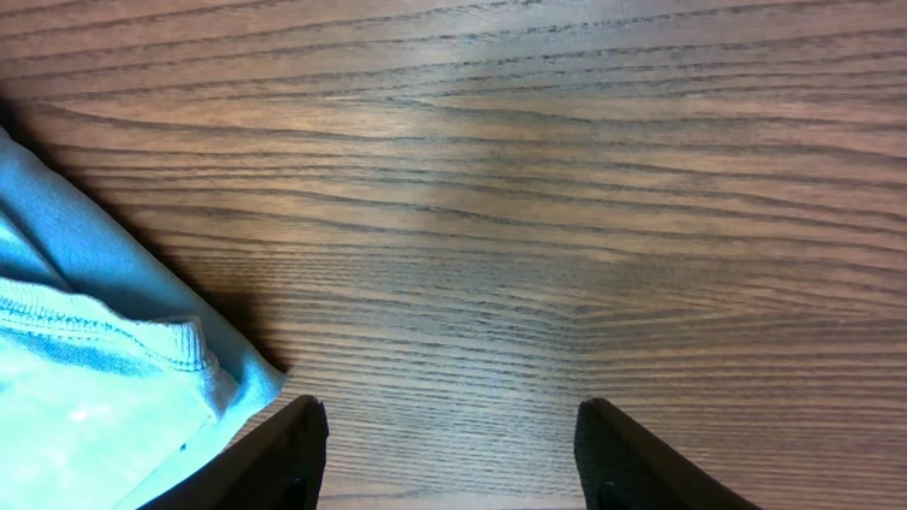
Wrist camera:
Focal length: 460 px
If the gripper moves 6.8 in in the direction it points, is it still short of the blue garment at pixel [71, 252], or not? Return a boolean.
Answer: False
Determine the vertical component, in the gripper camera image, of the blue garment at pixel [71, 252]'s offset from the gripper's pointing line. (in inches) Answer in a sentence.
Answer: Relative to where the jaws point in the wrist view, the blue garment at pixel [71, 252] is 0.2 in up.
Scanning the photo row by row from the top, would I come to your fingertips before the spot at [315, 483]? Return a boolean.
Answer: True.
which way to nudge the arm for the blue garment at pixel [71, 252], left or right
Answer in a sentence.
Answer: With the gripper as reference, the blue garment at pixel [71, 252] sits to the left.
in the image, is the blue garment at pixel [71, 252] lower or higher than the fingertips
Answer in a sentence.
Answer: The blue garment at pixel [71, 252] is higher in the image.
